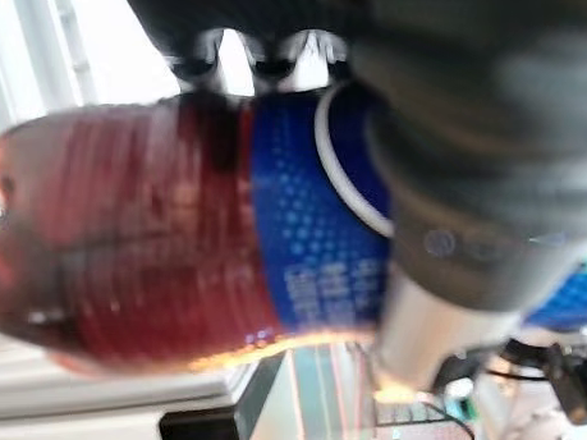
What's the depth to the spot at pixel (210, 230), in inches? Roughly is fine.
About 3 inches from the camera.
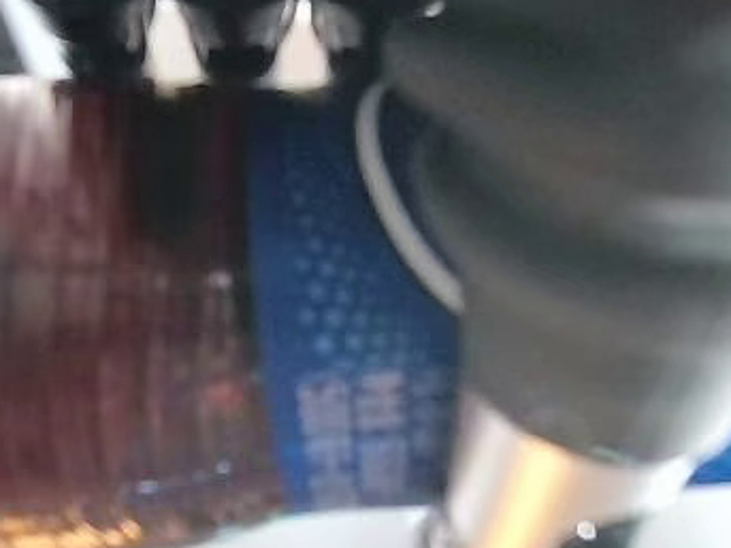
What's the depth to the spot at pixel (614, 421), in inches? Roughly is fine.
About 3 inches from the camera.
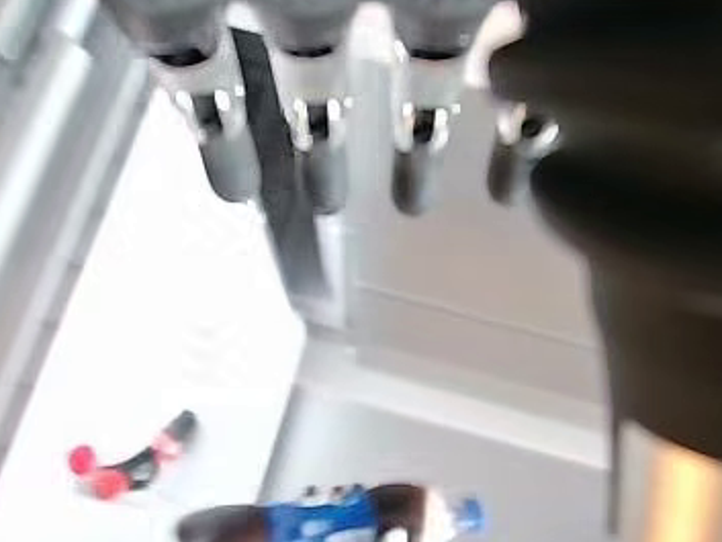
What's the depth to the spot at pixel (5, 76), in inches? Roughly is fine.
About 15 inches from the camera.
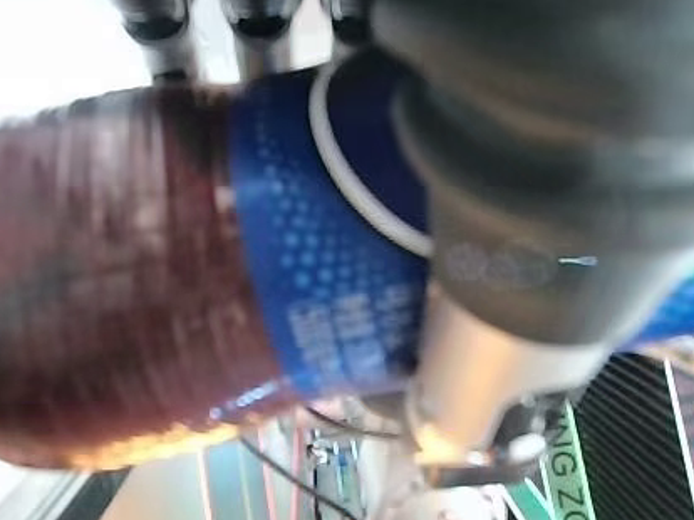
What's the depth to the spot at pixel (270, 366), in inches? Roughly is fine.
About 3 inches from the camera.
